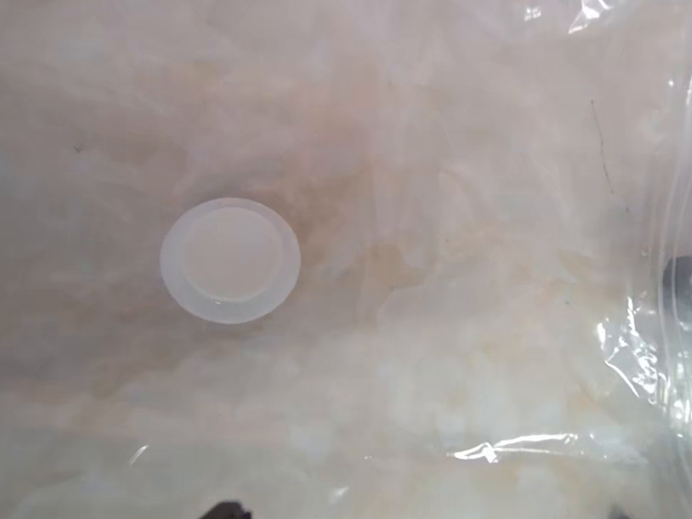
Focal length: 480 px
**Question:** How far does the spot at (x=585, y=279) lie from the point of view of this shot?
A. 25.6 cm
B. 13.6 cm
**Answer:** A

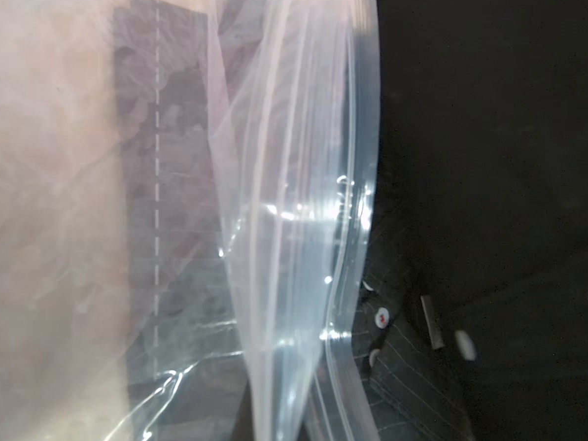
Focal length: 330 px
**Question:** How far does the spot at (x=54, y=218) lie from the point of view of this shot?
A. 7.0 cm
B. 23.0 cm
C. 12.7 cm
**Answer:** C

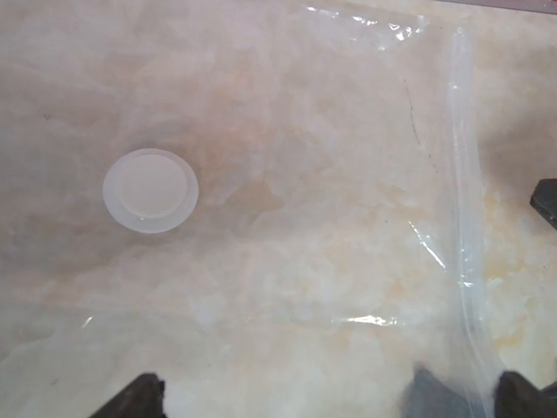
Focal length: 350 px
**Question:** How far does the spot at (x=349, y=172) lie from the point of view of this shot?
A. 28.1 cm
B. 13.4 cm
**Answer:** A

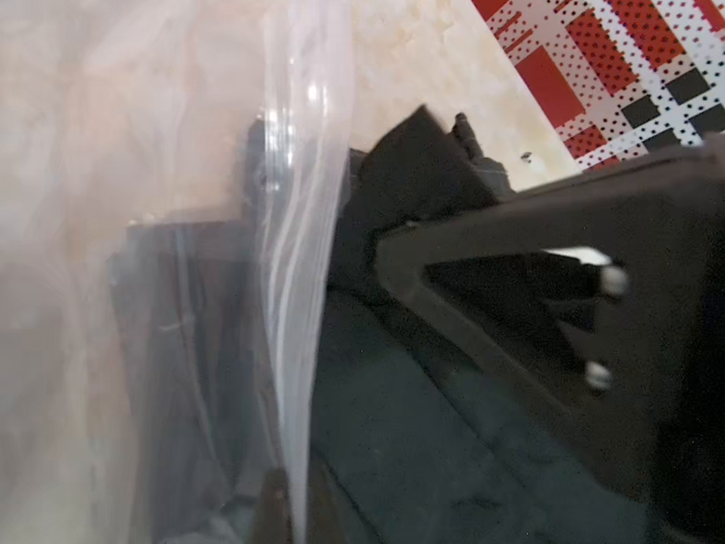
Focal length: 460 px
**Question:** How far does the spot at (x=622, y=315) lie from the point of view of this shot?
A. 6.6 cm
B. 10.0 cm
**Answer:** B

